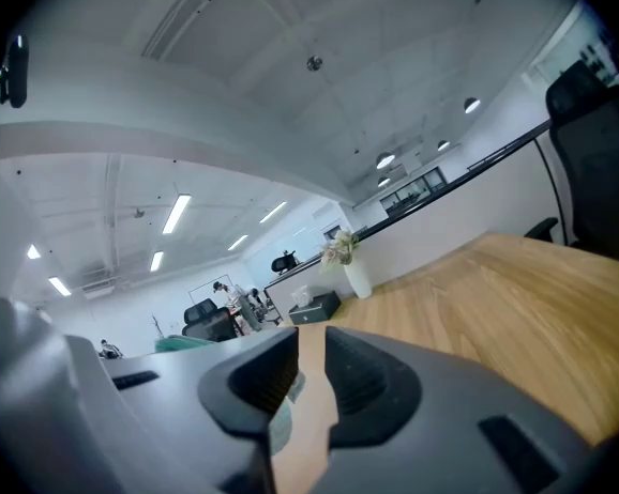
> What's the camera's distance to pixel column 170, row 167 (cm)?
221.3 cm
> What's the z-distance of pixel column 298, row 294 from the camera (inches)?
31.3 in
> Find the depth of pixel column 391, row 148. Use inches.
184.1 in
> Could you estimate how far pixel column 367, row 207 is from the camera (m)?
5.875 m
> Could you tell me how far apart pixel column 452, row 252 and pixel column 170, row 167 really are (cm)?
382.2 cm
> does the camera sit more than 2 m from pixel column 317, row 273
no
